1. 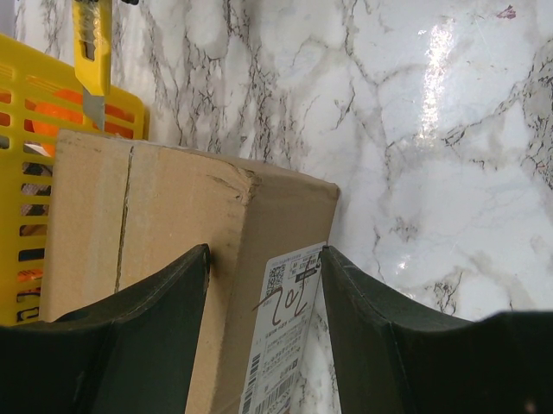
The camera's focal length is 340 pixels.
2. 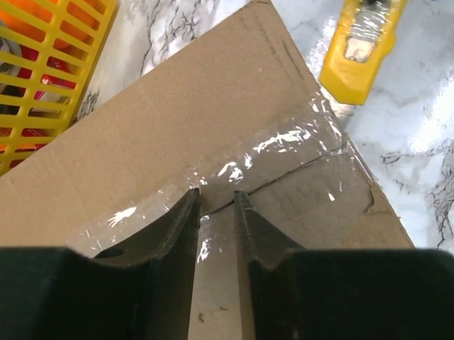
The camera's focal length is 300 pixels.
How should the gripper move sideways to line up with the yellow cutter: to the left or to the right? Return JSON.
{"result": "right"}
